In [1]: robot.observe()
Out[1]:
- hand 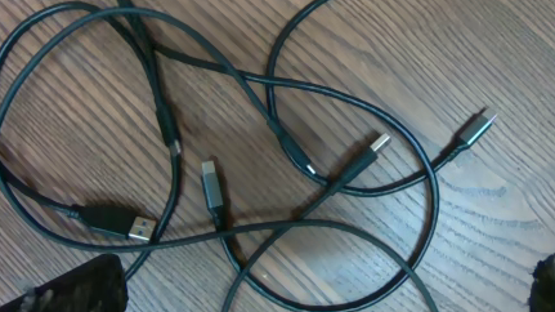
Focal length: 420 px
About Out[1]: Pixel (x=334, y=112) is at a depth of 10.3 inches.
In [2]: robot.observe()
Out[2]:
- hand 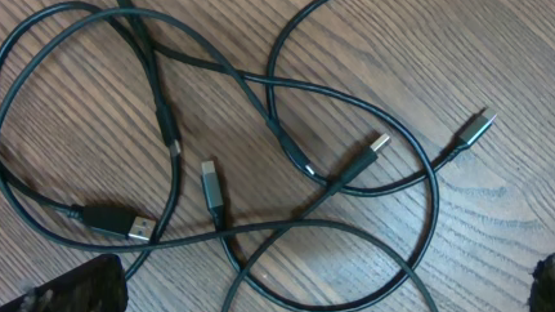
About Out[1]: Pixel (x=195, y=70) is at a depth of 10.5 inches.
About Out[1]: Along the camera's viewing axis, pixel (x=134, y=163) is 10.6 inches out.
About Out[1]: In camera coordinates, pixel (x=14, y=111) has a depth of 10.8 inches.
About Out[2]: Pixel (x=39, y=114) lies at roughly 10.8 inches from the camera.
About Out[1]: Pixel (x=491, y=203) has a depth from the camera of 10.0 inches.
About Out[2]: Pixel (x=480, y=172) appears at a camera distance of 10.1 inches.
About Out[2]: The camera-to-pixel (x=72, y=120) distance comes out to 10.7 inches.
